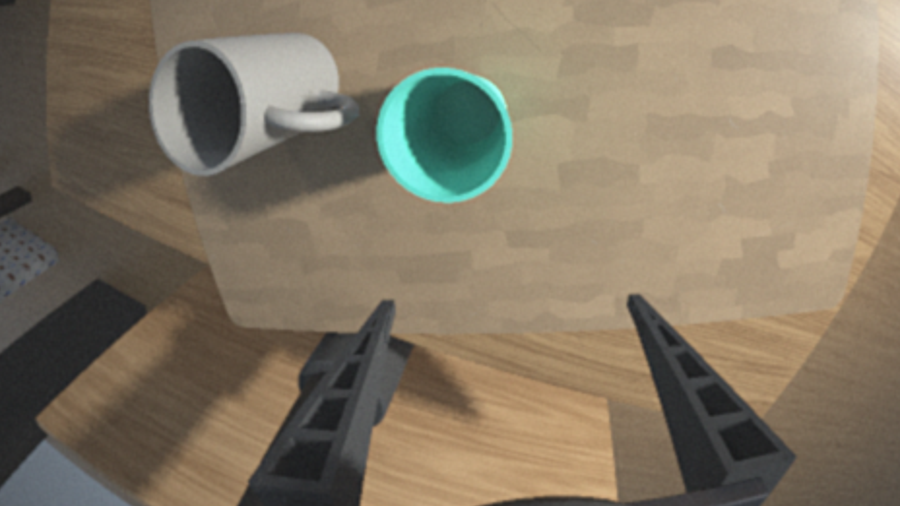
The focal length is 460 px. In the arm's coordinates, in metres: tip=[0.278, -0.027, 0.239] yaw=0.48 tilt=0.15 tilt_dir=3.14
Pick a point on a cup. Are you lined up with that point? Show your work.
Cup: pixel (445, 134)
Going straight down, the gripper lands at: (528, 181)
Gap right in the image ≈ -0.054 m
Gap up in the image ≈ 0.033 m
Image right, in the arm's axes = (cos(yaw), sin(yaw)) = (cos(0.48), sin(0.48)) = (0.887, 0.462)
Image up, in the arm's axes = (-sin(yaw), cos(yaw)) = (-0.462, 0.887)
Move = gap right × image right + gap up × image up = -0.054 × (0.887, 0.462) + 0.033 × (-0.462, 0.887) = (-0.063, 0.004) m
New position = tip + move = (0.278, -0.027) + (-0.063, 0.004) = (0.215, -0.023) m
Distance to move = √((-0.063)² + 0.004²) = 0.063 m
Lined up (within 0.02 m)? 0.063 ≥ 0.02, so no
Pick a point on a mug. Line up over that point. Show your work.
Mug: pixel (264, 82)
Going straight down, the gripper lands at: (528, 181)
Gap right in the image ≈ -0.132 m
Gap up in the image ≈ 0.081 m
Image right, in the arm's axes = (cos(yaw), sin(yaw)) = (cos(0.48), sin(0.48)) = (0.887, 0.462)
Image up, in the arm's axes = (-sin(yaw), cos(yaw)) = (-0.462, 0.887)
Move = gap right × image right + gap up × image up = -0.132 × (0.887, 0.462) + 0.081 × (-0.462, 0.887) = (-0.155, 0.011) m
New position = tip + move = (0.278, -0.027) + (-0.155, 0.011) = (0.123, -0.016) m
Distance to move = √((-0.155)² + 0.011²) = 0.155 m
Lined up before the move (within 0.02 m)? 0.155 ≥ 0.02, so no
